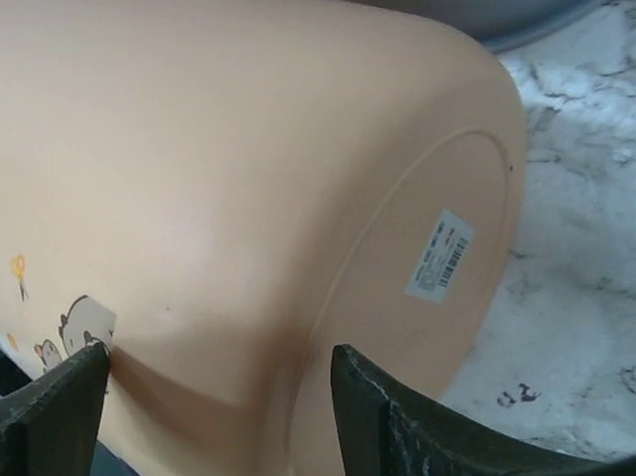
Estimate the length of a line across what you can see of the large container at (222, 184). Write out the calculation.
Actual size ≈ 13.8 cm
Opposite edges: (68, 355), (347, 4)
Size in the image = √((347 − 68)² + (355 − 4)²) = 448 px
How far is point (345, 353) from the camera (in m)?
0.130
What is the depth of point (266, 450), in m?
0.136
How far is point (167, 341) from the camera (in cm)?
13.4
